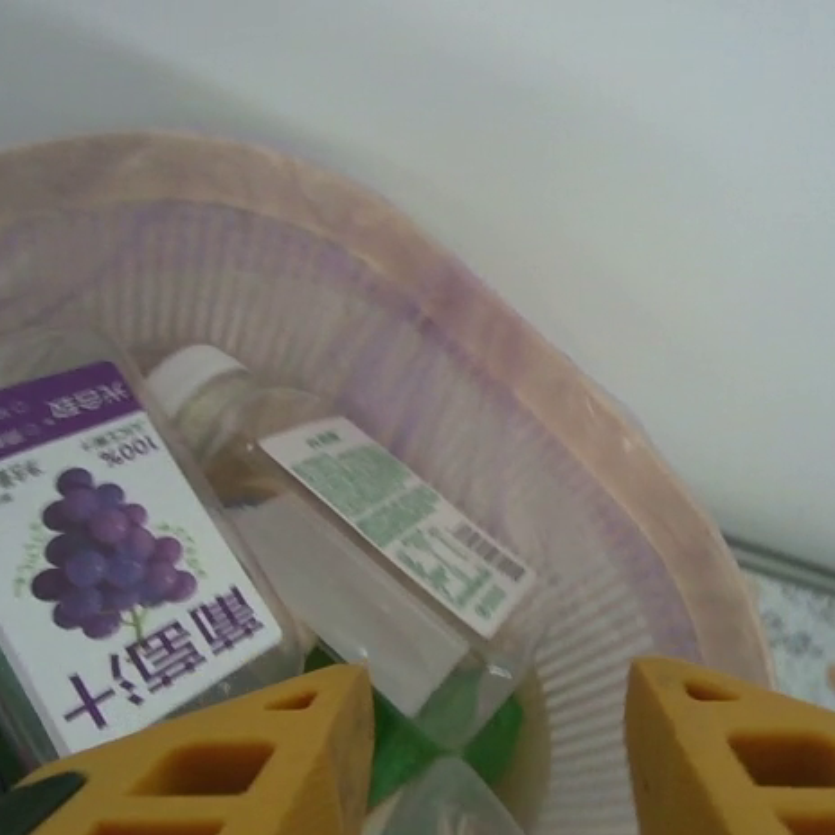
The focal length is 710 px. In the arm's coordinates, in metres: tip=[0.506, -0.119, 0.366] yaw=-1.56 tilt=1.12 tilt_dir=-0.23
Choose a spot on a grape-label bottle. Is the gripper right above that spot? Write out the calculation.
Grape-label bottle: pixel (98, 540)
Where the gripper would land: (315, 804)
Offset right in the image ~ -0.063 m
Offset up in the image ~ 0.054 m
Image right, in the arm's axes = (cos(yaw), sin(yaw)) = (cos(-1.56), sin(-1.56)) = (0.011, -1.000)
Image up, in the arm's axes = (-sin(yaw), cos(yaw)) = (1.000, 0.011)
Move = offset right * image right + offset up * image up = -0.063 * (0.011, -1.000) + 0.054 * (1.000, 0.011) = (0.053, 0.064) m
Target = tip + move = (0.506, -0.119) + (0.053, 0.064) = (0.559, -0.055) m
Distance to move = sqrt(0.053**2 + 0.064**2) = 0.083 m
Lined up (within 0.02 m)? 0.083 >= 0.02, so no
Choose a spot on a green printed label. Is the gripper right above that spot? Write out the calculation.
Green printed label: pixel (395, 522)
Where the gripper would land: (315, 804)
Offset right in the image ~ 0.017 m
Offset up in the image ~ 0.084 m
Image right, in the arm's axes = (cos(yaw), sin(yaw)) = (cos(-1.56), sin(-1.56)) = (0.011, -1.000)
Image up, in the arm's axes = (-sin(yaw), cos(yaw)) = (1.000, 0.011)
Move = offset right * image right + offset up * image up = 0.017 * (0.011, -1.000) + 0.084 * (1.000, 0.011) = (0.084, -0.016) m
Target = tip + move = (0.506, -0.119) + (0.084, -0.016) = (0.590, -0.135) m
Distance to move = sqrt(0.084**2 + (-0.016)**2) = 0.086 m
Lined up (within 0.02 m)? 0.086 >= 0.02, so no
